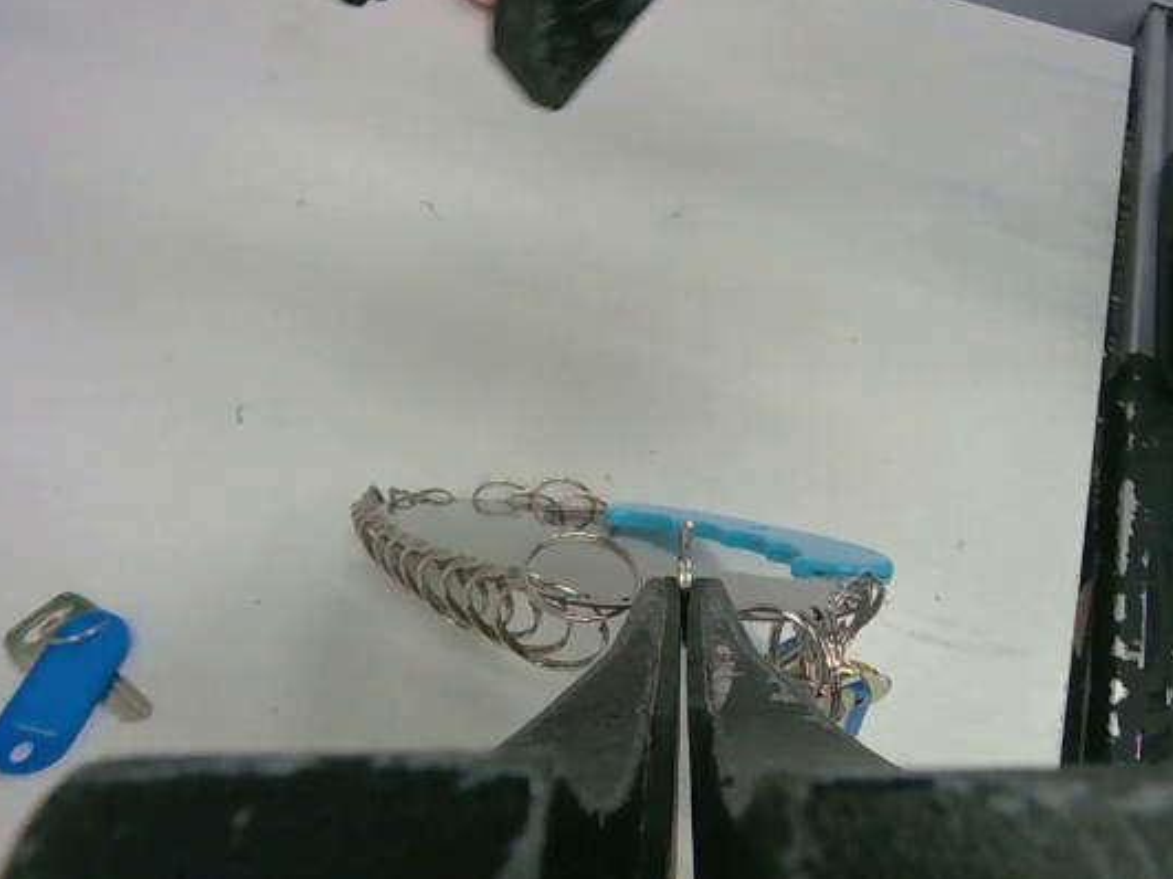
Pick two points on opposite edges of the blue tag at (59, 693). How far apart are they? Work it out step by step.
Physical size ≈ 2.2 cm
Opposite edges: (29, 674), (90, 714)
Apparent size = √((90 - 29)² + (714 - 674)²) = 73 px
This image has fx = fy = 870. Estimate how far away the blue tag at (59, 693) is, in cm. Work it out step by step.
Distance = focal length · physical size / apparent size = 870 · 2.2 / 73 = 26.2 cm
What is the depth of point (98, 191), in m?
0.381
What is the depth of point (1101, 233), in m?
0.439
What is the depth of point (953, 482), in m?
0.330
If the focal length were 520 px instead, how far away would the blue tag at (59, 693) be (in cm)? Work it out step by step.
Distance = focal length · physical size / apparent size = 520 · 2.2 / 73 = 15.7 cm
